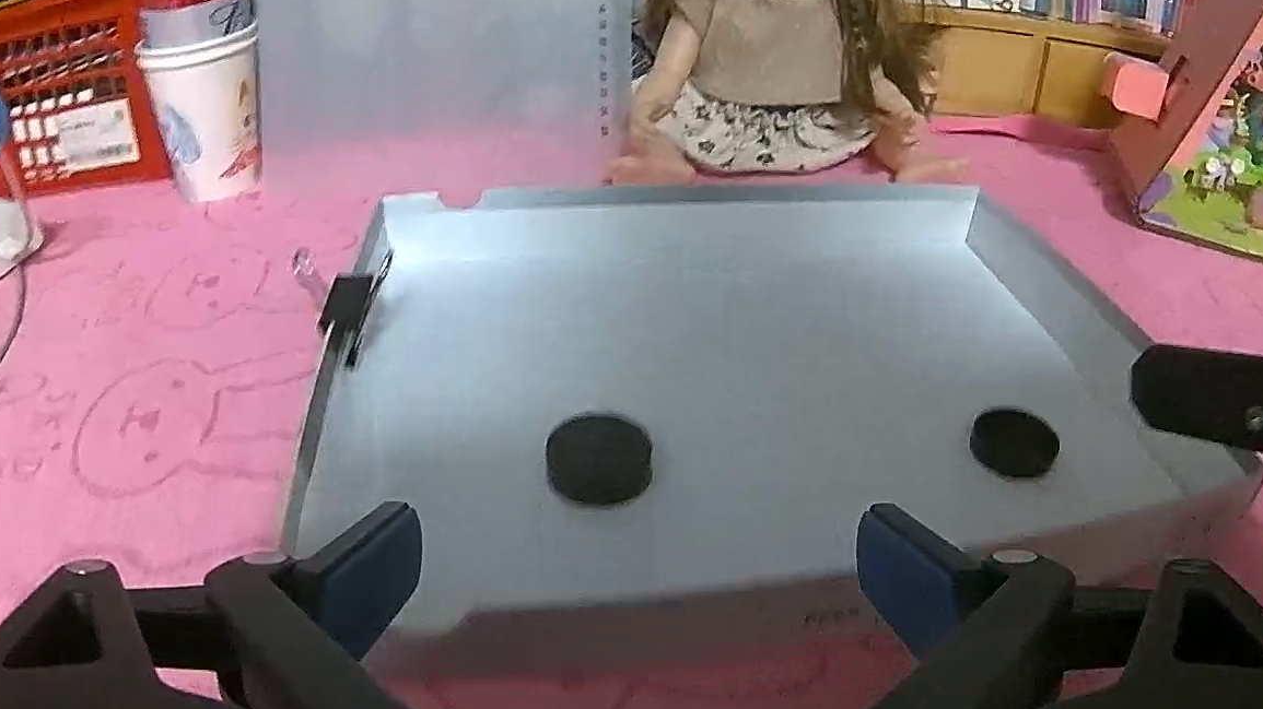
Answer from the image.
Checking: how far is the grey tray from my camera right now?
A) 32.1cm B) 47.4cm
A
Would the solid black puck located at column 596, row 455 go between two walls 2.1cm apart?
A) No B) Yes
A
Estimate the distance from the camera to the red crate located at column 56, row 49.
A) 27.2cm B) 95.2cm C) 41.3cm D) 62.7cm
C
